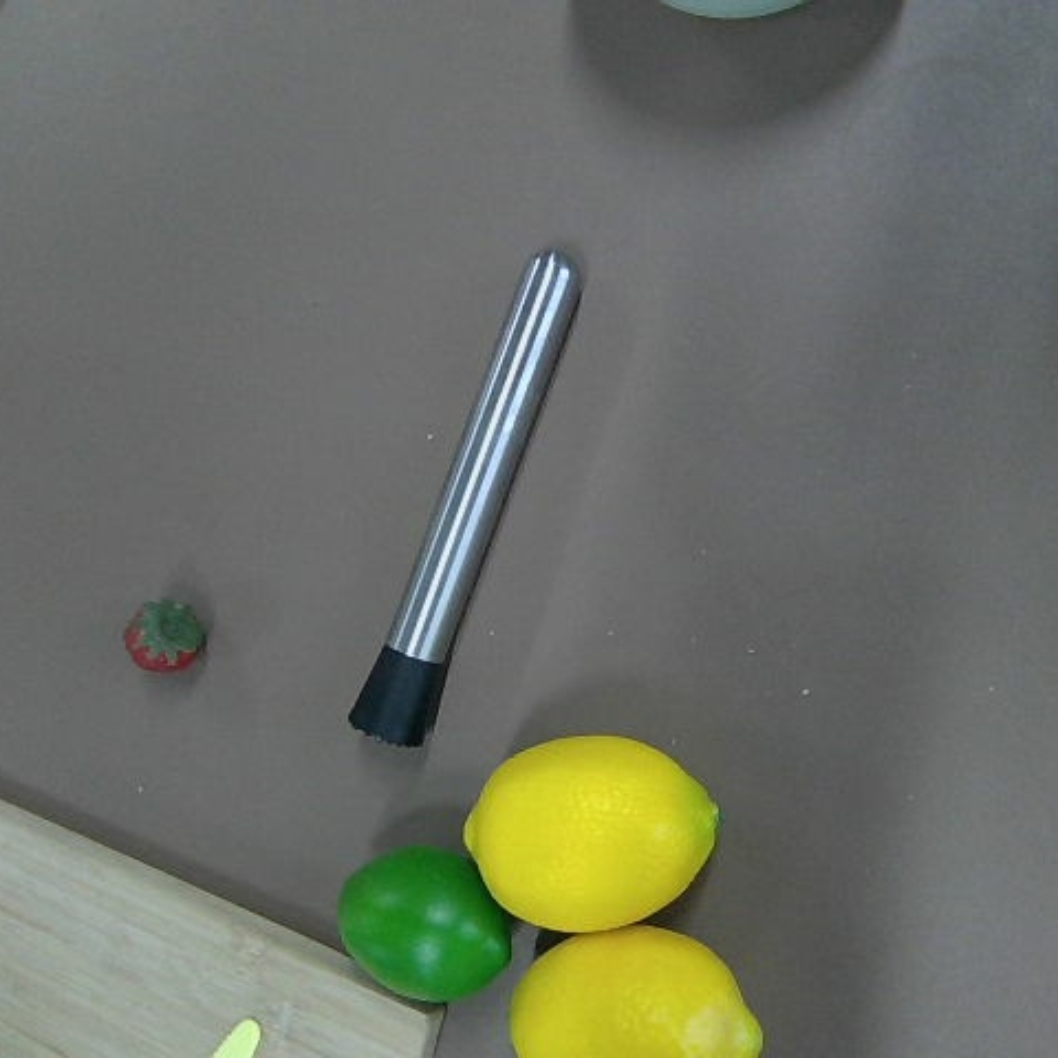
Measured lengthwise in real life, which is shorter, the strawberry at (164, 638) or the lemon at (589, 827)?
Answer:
the strawberry
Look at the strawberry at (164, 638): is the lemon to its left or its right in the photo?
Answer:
right
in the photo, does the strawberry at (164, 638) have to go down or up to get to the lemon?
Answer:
down
